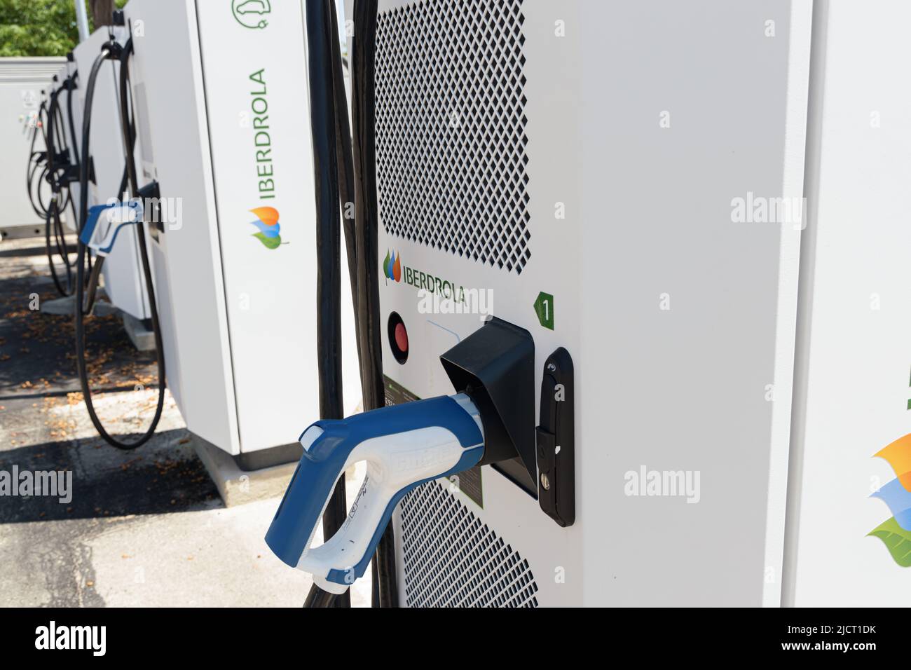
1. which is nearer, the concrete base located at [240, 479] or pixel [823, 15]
pixel [823, 15]
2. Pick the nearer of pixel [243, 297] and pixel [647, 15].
pixel [647, 15]
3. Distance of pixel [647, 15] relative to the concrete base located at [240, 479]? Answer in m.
about 2.56 m
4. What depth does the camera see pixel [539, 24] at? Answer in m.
about 1.41 m
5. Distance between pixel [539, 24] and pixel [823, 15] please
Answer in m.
about 0.32 m
